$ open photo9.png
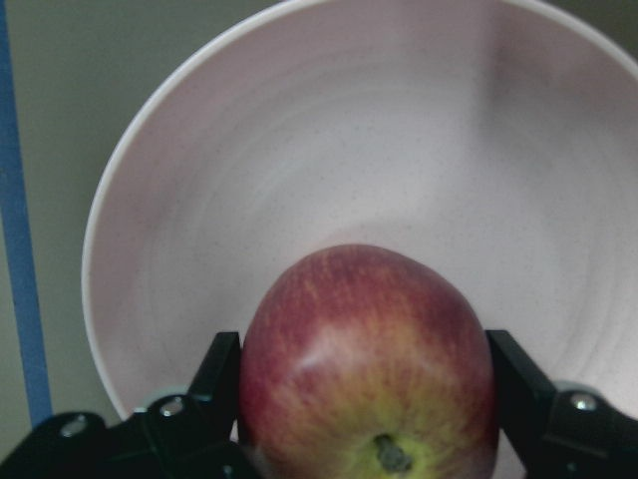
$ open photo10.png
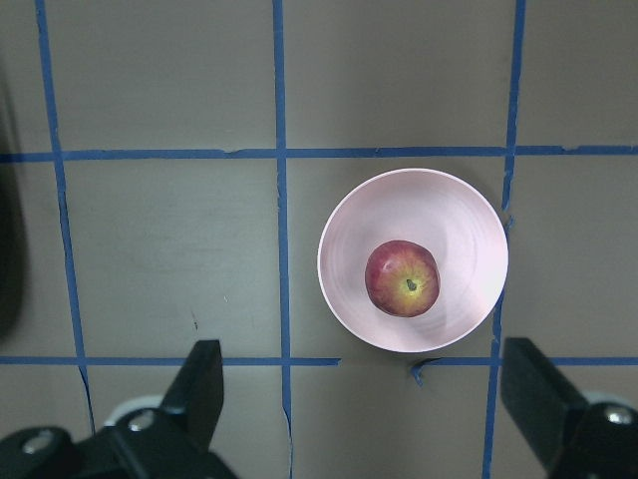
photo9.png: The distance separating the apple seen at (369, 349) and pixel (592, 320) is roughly 0.104m.
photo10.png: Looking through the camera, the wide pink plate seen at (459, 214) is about 0.485m away.
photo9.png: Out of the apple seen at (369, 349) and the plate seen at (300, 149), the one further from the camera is the plate.
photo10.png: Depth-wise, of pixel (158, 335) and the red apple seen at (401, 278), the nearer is the red apple seen at (401, 278).
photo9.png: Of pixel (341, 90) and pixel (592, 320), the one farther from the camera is pixel (592, 320).
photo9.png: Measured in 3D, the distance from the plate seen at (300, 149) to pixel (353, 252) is 0.039m.
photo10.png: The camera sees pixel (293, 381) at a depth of 0.539m.
